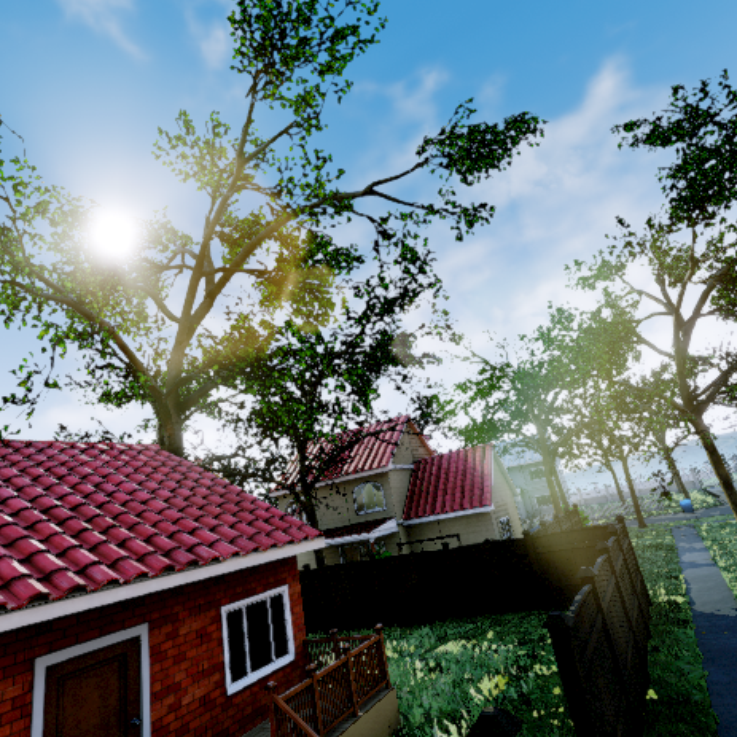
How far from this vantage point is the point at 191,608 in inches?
372

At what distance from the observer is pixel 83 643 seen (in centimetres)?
768

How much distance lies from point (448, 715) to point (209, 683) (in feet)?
14.7

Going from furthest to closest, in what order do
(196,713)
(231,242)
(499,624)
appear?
(231,242), (499,624), (196,713)

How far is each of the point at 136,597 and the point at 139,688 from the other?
1.26 m

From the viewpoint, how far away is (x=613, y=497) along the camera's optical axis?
222 ft

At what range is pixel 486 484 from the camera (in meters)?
28.9

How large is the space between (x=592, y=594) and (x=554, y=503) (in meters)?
24.3

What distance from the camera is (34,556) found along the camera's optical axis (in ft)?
24.7

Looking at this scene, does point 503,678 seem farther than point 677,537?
No

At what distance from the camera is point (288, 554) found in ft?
36.5

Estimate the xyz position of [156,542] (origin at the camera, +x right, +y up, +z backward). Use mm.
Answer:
(-3669, -2945, -9177)

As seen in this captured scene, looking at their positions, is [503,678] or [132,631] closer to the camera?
[132,631]

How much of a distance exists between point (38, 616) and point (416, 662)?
10422 millimetres

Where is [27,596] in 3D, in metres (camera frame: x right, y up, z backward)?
(-4.21, -2.77, -6.62)

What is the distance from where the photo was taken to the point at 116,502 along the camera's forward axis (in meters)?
10.4

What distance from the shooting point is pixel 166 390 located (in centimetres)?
2218

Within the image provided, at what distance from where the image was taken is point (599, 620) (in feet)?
26.8

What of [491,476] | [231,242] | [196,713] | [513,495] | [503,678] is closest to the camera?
[196,713]

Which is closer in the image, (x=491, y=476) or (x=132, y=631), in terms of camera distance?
(x=132, y=631)

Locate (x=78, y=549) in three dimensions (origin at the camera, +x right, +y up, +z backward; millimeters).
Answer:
(-4384, -2692, -8025)

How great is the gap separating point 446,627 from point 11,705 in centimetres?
1330

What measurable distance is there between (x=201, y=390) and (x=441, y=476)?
15429 millimetres
